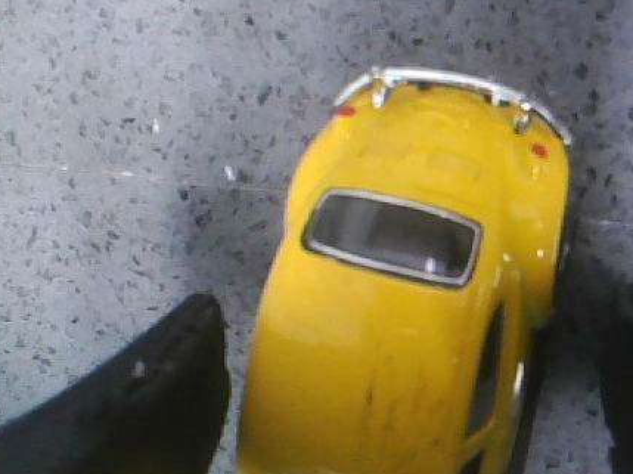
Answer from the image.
The yellow beetle @ 406,297 sits 28 mm from the gripper's fingertips.
